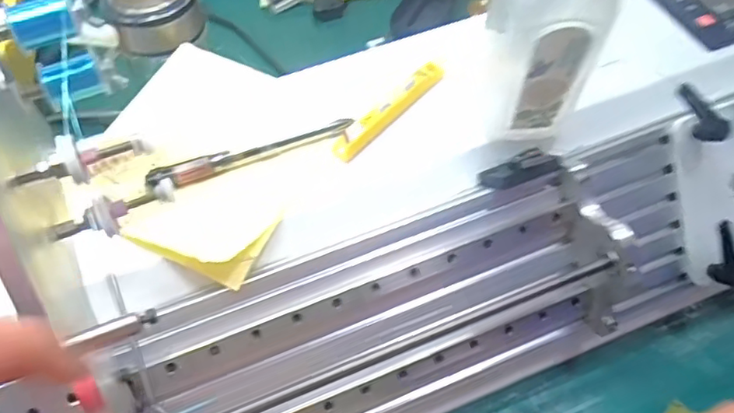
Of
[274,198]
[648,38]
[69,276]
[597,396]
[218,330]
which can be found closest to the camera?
[69,276]

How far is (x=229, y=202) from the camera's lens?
1.189 ft

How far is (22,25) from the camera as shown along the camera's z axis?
0.946 feet

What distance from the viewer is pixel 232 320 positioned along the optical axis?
1.108 ft

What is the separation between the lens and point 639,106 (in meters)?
0.48

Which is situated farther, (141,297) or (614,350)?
(614,350)

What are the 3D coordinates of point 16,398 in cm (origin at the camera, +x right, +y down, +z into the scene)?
(-17.8, 9.7, 28.4)

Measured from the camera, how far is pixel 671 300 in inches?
17.33

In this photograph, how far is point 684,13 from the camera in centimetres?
44.2

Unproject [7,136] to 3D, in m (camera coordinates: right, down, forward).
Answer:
(-0.189, -0.037, 0.302)

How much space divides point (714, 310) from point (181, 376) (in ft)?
1.29

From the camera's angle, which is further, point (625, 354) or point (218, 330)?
point (625, 354)

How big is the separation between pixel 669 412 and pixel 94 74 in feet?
1.41

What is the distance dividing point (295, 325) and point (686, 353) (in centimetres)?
29.3

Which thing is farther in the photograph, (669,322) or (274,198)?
(669,322)

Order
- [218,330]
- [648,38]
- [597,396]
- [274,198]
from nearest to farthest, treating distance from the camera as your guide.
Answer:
[218,330]
[274,198]
[597,396]
[648,38]

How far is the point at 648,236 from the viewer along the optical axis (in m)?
0.44

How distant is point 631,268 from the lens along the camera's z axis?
0.35 metres

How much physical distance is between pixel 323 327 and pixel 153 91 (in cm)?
19.9

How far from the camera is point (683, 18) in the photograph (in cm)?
44.1

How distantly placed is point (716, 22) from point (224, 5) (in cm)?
51.0

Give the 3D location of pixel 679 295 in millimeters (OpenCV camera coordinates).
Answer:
(224, 65, 434)

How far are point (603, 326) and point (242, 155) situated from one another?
260 mm
